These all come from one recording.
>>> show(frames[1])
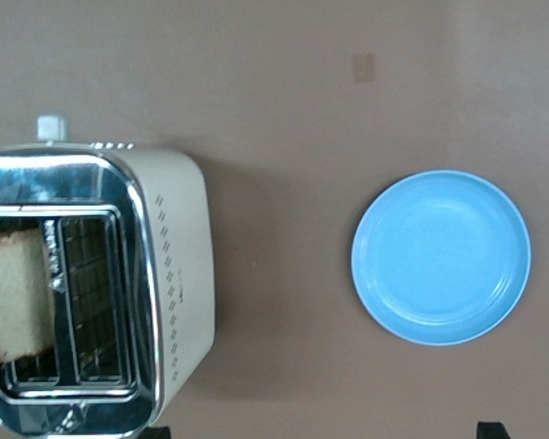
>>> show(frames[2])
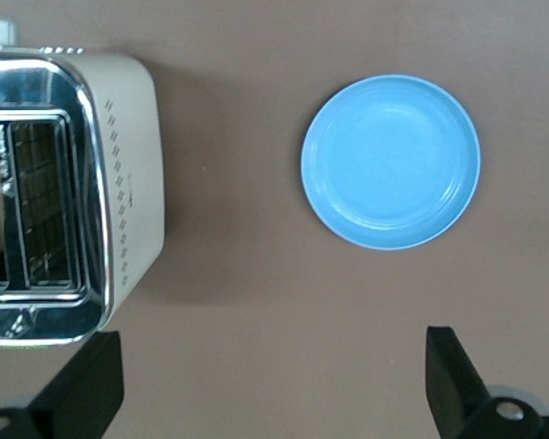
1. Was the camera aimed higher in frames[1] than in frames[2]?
Yes.
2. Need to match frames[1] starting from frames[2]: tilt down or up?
Up.
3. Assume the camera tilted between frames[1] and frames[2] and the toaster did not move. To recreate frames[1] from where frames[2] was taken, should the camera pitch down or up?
Up.
